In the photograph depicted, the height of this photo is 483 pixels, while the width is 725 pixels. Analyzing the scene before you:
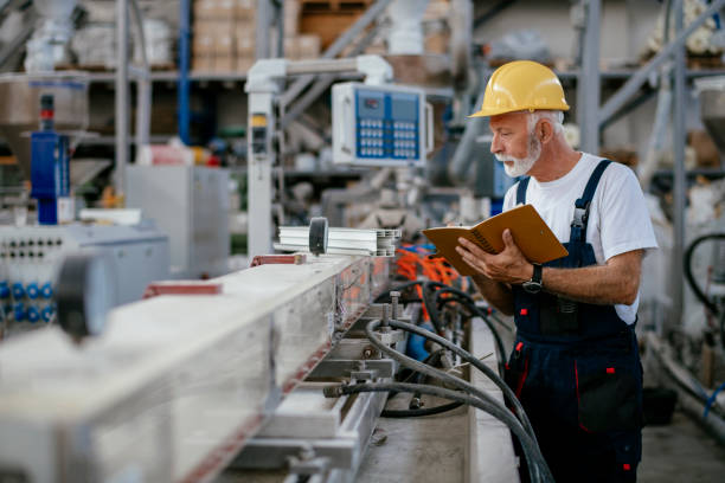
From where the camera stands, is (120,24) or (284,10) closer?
(120,24)

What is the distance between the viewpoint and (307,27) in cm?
742

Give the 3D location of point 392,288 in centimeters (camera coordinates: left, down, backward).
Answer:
(-9, 14, -219)

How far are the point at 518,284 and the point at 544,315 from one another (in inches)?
3.9

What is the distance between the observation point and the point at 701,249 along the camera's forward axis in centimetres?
502

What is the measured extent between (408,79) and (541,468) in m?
3.86

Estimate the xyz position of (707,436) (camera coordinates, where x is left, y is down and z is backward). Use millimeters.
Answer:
(-1878, 1060, -3902)

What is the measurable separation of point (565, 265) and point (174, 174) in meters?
3.95

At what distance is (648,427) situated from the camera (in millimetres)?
4078

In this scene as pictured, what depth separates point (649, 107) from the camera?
786cm

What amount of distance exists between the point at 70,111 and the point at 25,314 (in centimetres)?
147

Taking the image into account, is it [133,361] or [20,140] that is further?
[20,140]

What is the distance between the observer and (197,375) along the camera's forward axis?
0.79 metres

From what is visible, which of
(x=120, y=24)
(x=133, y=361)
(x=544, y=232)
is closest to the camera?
(x=133, y=361)

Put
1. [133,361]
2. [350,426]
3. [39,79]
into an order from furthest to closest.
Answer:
[39,79] > [350,426] > [133,361]

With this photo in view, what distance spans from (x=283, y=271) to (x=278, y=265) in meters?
0.12

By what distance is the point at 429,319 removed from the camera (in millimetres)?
2205

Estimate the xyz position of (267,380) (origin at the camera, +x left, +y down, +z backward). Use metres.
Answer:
(0.14, 0.20, -1.05)

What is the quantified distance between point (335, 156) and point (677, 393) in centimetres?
260

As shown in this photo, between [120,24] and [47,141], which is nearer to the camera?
[47,141]

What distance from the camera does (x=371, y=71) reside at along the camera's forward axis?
3.35m

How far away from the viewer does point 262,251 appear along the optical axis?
10.6 ft

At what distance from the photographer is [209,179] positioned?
5.45 m
